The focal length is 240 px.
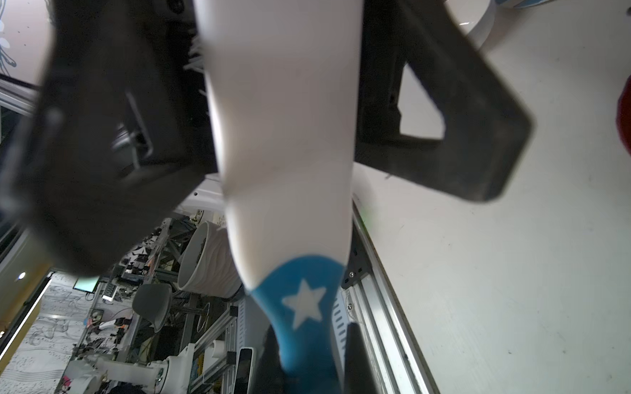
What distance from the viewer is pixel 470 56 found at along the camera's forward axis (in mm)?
49

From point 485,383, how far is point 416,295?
11.2 centimetres

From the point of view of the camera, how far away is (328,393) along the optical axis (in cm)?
7.4

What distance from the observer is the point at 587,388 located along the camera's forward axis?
0.695 ft

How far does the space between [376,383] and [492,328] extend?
29.0 centimetres

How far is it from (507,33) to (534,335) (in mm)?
410

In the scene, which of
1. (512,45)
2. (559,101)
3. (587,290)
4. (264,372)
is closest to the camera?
(264,372)

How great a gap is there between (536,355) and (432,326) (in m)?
0.102

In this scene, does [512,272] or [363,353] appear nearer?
[363,353]

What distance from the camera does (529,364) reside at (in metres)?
0.242

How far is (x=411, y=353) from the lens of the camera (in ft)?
1.072

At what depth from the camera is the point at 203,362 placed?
0.768 m

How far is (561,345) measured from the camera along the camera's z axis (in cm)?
23.1

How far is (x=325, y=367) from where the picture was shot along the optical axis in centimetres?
7.5

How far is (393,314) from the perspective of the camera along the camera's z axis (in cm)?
36.7

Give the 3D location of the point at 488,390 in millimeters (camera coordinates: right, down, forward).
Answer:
(183, 191, 257)

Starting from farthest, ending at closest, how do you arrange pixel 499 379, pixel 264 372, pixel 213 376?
pixel 213 376 > pixel 499 379 > pixel 264 372

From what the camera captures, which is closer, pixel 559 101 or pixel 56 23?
pixel 56 23

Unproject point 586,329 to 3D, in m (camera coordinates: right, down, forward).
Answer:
(0.246, 0.113, 0.224)

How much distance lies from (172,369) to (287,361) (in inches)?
40.40

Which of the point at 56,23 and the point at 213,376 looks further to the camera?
the point at 213,376

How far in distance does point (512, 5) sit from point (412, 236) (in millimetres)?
380

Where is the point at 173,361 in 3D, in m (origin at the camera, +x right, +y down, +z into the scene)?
(-0.503, 0.541, 0.824)
